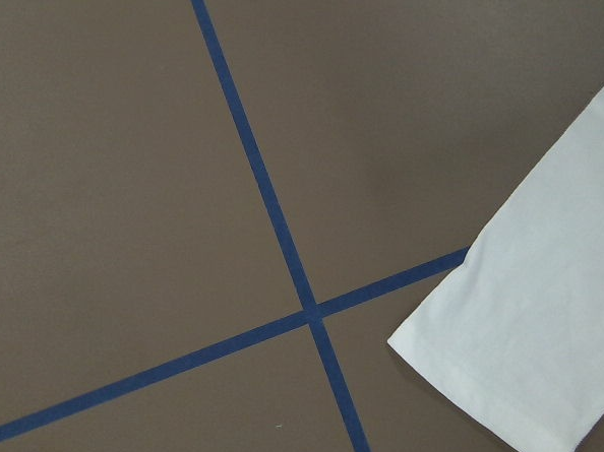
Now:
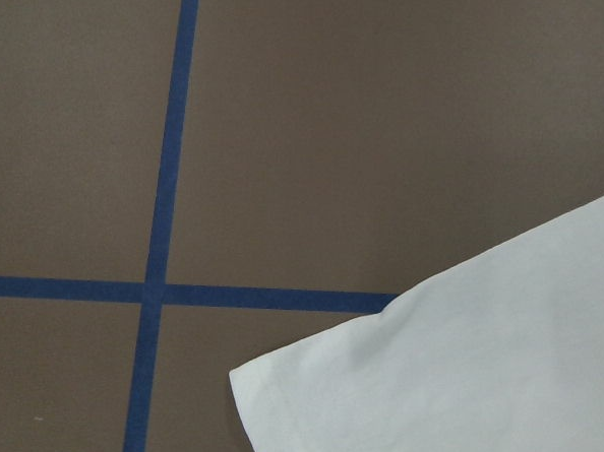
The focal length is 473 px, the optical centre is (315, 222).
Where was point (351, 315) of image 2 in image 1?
[446, 272]
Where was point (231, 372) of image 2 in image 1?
[388, 340]
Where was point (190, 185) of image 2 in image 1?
[300, 232]
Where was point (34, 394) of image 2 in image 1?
[268, 412]
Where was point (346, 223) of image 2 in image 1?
[414, 215]
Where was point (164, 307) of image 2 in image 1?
[324, 319]
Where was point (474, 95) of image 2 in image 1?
[457, 94]
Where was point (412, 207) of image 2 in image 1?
[451, 186]
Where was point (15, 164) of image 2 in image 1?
[172, 269]
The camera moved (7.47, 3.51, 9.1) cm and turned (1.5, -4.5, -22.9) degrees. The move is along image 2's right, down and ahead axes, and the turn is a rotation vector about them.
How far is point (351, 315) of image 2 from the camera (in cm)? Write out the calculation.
In image 1: (446, 272)
Lens distortion: small
Without the rotation = (446, 272) rotated by (-1.5, 4.5, 22.9) degrees = (453, 341)
Shift in x = 453 - 351 = 102 px
Pixels from centre = 453 - 315 = 138 px
Depth = (focal length × move right - pixels from centre × move ahead) / shift = (473 × 7.47 - 138 × 9.1) / 102 = (3533.31 - 1255.8) / 102 = 2277.51 / 102 = 22.3 cm
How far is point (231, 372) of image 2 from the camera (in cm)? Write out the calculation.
In image 1: (388, 340)
Lens distortion: small
Without the rotation = (388, 340) rotated by (-1.5, 4.5, 22.9) degrees = (371, 381)
Shift in x = 371 - 231 = 140 px
Pixels from centre = 371 - 315 = 56 px
Depth = (focal length × move right - pixels from centre × move ahead) / shift = (473 × 7.47 - 56 × 9.1) / 140 = (3533.31 - 509.6) / 140 = 3023.71 / 140 = 21.6 cm
